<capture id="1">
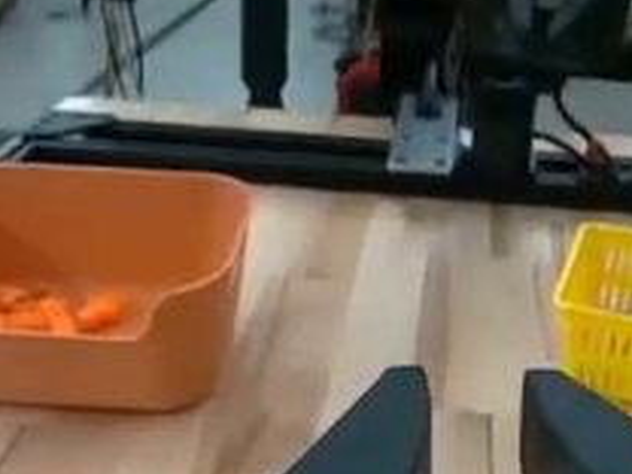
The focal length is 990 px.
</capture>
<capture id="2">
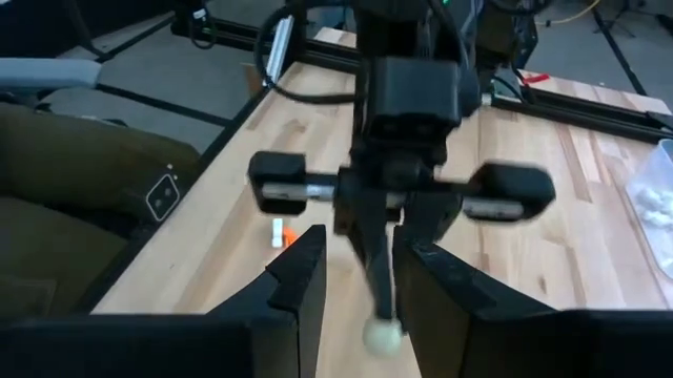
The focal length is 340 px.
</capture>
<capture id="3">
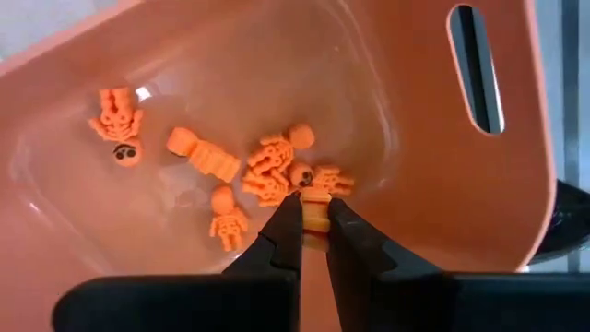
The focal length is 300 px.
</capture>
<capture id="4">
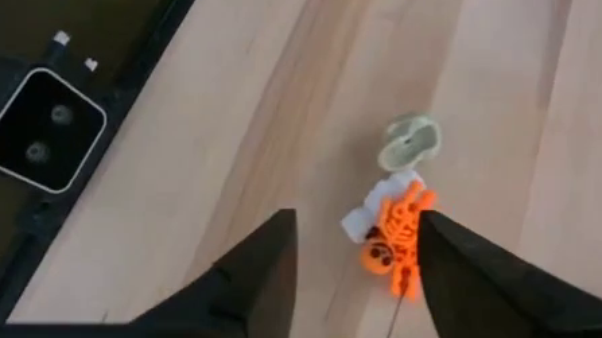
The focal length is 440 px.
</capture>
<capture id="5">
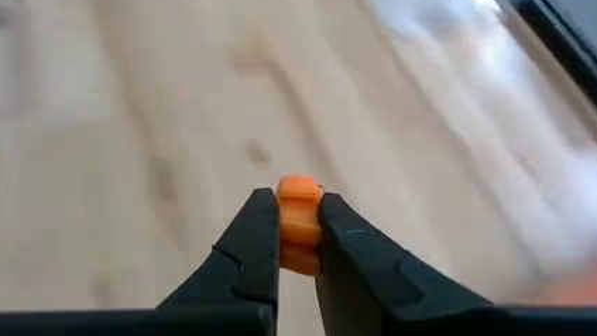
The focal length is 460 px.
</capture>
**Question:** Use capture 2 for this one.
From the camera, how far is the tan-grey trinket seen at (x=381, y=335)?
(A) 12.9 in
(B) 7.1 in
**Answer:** B

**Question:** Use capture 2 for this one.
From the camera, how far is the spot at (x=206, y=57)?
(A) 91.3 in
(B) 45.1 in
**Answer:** A

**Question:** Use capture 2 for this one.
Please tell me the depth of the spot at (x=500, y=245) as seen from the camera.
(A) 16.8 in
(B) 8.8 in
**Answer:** A

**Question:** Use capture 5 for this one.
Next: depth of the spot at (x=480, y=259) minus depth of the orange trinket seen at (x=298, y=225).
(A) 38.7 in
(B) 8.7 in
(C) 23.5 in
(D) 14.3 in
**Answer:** B

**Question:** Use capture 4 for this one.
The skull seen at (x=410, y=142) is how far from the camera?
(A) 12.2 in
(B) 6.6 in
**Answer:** B

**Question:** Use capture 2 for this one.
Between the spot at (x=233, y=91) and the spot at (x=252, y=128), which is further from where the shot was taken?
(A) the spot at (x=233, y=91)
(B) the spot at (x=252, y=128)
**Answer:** A

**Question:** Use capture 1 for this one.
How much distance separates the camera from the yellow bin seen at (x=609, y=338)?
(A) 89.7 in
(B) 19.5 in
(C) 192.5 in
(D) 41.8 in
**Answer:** B

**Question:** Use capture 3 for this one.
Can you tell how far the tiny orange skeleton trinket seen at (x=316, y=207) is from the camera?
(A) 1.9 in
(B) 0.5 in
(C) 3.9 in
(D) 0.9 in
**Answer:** C

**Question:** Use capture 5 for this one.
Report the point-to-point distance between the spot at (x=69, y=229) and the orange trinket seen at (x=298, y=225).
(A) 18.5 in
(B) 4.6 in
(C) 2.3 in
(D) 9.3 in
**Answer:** D

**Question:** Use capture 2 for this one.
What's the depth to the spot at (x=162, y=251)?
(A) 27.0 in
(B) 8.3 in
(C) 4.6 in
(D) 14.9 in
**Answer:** D

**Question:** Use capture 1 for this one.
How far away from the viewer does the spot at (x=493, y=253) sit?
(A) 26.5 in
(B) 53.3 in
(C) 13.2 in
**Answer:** A

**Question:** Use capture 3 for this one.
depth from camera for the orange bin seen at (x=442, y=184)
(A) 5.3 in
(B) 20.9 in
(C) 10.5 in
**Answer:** A

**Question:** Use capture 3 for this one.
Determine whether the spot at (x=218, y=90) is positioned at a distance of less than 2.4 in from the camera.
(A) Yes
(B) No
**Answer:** B

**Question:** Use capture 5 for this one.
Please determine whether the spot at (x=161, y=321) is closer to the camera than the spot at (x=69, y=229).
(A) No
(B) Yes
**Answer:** B

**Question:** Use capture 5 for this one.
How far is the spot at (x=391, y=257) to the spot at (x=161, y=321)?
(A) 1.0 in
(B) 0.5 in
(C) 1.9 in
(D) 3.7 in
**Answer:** C

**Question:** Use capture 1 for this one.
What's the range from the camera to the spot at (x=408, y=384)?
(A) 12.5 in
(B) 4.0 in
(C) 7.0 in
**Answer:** B

